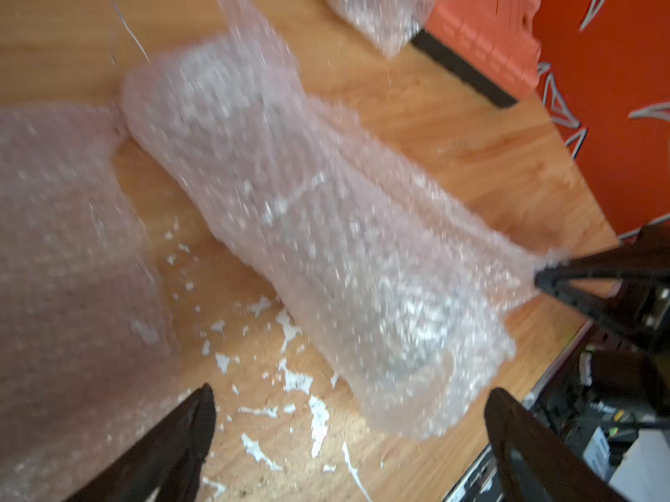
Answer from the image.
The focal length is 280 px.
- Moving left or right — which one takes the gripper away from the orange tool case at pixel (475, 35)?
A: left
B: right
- A
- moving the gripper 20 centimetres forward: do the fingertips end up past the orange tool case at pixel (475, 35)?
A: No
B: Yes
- A
